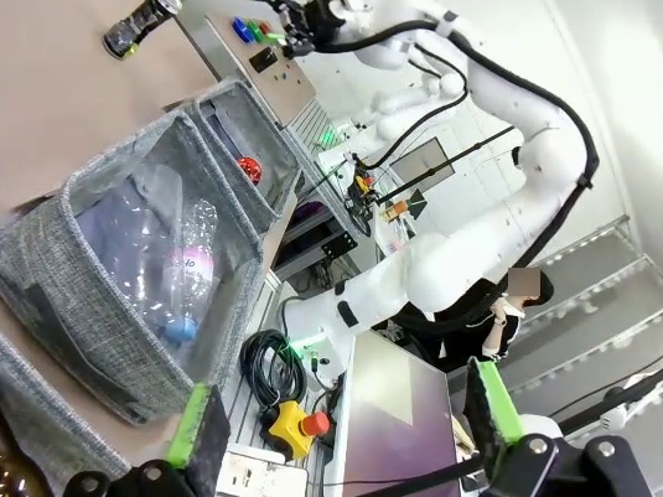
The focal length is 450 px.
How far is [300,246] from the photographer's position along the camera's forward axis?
2365 mm

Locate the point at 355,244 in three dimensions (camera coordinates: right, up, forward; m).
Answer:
(0.114, 0.018, 2.173)

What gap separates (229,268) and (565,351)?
353.3cm

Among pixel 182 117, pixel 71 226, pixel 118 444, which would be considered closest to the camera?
pixel 71 226

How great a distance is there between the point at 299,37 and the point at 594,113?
129.42 inches

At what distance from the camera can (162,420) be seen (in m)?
0.395

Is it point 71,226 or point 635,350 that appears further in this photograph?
point 635,350

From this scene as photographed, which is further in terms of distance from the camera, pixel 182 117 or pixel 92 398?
pixel 182 117

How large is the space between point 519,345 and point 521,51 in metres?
2.412

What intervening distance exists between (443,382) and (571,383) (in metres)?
2.460

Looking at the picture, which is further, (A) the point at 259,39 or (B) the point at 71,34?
(A) the point at 259,39

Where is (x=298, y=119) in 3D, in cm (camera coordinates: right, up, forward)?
(-16.0, 62.2, 210.5)

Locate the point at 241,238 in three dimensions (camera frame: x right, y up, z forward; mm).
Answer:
(-117, 13, 576)

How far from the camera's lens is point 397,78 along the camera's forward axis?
315.2 centimetres

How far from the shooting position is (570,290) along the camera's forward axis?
3.650m

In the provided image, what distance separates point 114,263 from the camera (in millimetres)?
430

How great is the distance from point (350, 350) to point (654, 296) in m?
3.450

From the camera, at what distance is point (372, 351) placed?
118.0 cm

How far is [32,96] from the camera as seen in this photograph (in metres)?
0.416

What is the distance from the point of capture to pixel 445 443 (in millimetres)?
1076

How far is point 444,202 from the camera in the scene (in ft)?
11.890

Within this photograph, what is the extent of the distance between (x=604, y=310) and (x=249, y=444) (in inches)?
143.14

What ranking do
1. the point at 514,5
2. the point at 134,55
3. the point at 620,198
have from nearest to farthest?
the point at 134,55
the point at 514,5
the point at 620,198
